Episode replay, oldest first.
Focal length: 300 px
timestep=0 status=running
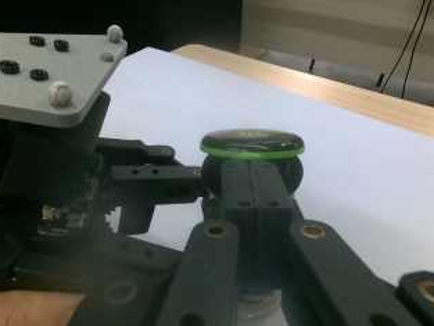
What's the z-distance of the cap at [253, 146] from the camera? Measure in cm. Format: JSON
{"value_cm": 13.2}
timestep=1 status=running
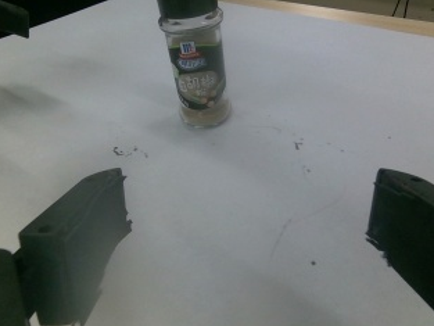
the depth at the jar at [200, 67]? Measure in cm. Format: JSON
{"value_cm": 20.0}
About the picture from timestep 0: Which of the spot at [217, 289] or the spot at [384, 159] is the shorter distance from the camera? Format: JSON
{"value": "spot at [217, 289]"}
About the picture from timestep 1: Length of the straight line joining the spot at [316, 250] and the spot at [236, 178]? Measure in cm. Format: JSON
{"value_cm": 6.6}
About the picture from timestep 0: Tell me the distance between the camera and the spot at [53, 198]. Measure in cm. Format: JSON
{"value_cm": 8.1}
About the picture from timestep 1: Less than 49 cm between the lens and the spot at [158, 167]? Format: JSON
{"value": true}
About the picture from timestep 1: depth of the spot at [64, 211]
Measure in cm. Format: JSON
{"value_cm": 7.0}
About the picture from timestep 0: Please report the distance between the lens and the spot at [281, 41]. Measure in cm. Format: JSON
{"value_cm": 150.5}
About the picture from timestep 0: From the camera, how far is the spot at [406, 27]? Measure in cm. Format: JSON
{"value_cm": 115.5}
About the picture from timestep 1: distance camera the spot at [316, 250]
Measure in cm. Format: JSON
{"value_cm": 15.1}
